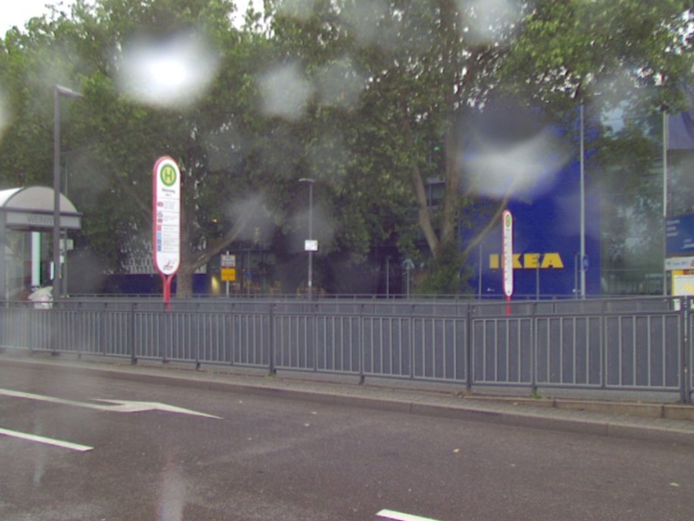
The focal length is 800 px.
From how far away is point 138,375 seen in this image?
36.0 feet

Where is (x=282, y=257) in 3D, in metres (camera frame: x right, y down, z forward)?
(-4.93, -0.20, 59.75)

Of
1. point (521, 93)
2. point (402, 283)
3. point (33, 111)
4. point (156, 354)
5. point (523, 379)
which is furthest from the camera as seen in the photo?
point (402, 283)

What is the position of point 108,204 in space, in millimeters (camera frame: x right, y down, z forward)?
(-15326, -3499, 49920)

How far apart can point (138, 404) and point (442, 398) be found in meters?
5.38

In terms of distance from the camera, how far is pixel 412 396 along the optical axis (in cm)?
862

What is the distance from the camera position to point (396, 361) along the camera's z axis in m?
9.27

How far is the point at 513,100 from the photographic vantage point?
30.6 meters

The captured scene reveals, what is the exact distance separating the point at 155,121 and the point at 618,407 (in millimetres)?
33746

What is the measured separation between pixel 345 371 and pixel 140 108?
99.5 ft

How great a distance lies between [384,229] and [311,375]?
1870 inches

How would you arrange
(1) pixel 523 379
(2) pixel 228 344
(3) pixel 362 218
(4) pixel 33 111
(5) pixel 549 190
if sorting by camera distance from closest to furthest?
(1) pixel 523 379, (2) pixel 228 344, (4) pixel 33 111, (3) pixel 362 218, (5) pixel 549 190

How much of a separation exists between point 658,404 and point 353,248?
4188 centimetres

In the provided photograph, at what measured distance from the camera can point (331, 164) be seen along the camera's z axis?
104 ft

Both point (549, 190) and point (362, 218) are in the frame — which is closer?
point (362, 218)

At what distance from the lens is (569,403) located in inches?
312

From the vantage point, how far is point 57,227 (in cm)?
1541

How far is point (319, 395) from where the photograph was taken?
902 cm

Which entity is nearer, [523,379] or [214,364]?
[523,379]

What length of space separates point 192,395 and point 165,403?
169cm

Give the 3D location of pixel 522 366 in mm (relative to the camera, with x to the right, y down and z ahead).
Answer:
(1784, 1055, 8334)

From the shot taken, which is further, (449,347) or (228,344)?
(228,344)

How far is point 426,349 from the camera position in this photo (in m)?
9.03
